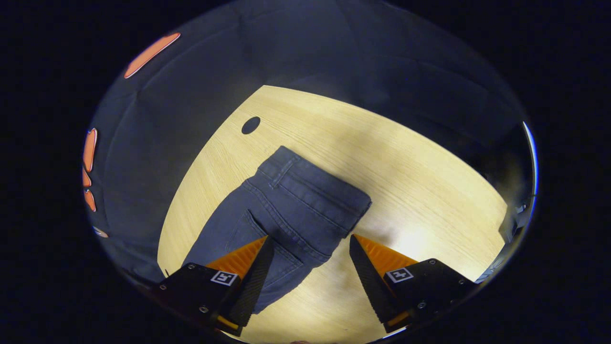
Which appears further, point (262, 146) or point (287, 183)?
point (262, 146)

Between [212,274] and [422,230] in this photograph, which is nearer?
[212,274]

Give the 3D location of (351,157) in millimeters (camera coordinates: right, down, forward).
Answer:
(67, -30, 223)

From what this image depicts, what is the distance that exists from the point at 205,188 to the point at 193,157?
156 millimetres

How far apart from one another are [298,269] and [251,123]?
0.347 metres

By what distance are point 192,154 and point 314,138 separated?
1.237 ft

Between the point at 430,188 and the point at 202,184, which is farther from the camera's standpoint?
the point at 202,184

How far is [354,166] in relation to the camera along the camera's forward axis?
21.5cm

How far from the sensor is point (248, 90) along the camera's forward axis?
0.365 m

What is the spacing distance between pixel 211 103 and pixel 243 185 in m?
0.289

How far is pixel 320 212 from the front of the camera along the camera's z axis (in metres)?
0.189

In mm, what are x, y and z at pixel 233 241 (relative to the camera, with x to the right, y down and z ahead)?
(-117, 120, 206)

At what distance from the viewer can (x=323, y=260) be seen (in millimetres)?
165

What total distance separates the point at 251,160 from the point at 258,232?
6.24 inches

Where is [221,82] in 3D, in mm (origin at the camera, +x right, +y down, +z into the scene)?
(-223, -278, 285)

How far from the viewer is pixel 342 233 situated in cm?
17.5

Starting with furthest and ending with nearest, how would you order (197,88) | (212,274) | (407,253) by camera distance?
(197,88) > (407,253) > (212,274)

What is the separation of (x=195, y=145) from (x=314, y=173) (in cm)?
38.2

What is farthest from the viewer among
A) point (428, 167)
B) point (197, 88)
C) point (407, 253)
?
point (197, 88)

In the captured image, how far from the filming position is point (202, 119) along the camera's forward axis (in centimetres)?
32.3

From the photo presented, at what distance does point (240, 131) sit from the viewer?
33.8 cm

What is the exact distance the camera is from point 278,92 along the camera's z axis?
0.352m

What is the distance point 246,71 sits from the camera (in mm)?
306
